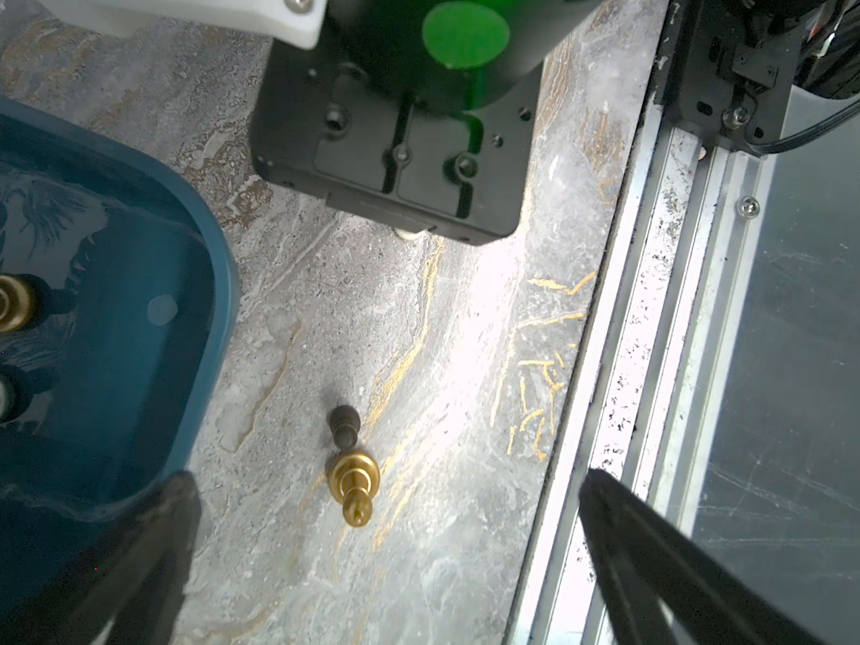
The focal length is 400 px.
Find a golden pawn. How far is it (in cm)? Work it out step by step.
Pixel: (352, 475)
Edges: (329, 466), (378, 466)
Size in the image = 378 - 329 = 49 px
Real size: about 2.4 cm
Distance = focal length * real size / size in the image = 400 * 2.4 / 49 = 19.6 cm
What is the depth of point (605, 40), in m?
0.234
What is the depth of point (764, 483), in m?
0.229
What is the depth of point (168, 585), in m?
0.084
